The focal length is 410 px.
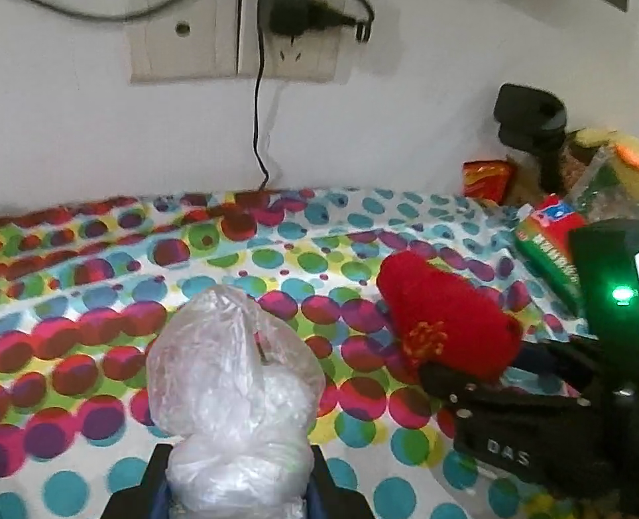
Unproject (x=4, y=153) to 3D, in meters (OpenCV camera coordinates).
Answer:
(-0.251, -0.106, 0.258)

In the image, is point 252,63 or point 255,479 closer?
point 255,479

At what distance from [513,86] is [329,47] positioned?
8.35 inches

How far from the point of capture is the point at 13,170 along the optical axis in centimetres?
27.0

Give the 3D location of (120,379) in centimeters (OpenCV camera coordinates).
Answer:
(-11.0, 6.5, 20.0)

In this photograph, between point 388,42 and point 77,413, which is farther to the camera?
point 388,42

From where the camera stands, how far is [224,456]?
0.281 feet

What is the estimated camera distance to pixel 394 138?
404 millimetres

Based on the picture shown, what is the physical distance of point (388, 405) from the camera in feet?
0.733

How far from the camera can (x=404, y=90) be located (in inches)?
14.73

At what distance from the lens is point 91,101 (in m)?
0.272

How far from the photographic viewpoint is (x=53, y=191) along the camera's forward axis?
0.300 metres

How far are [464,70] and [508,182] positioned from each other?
158mm

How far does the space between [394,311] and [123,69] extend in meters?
0.267

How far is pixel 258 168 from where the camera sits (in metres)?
0.372

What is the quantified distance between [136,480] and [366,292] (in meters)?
0.201

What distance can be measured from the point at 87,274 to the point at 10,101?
6.39 inches

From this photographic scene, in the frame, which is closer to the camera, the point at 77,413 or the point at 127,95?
the point at 77,413

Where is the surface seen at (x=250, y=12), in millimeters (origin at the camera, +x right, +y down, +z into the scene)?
(-41, -197, 274)

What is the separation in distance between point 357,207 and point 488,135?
202 mm

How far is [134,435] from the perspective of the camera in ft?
0.576

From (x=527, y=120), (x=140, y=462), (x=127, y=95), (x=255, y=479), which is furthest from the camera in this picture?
(x=527, y=120)

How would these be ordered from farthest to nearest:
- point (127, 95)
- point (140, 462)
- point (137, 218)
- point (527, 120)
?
point (527, 120) > point (137, 218) > point (127, 95) > point (140, 462)
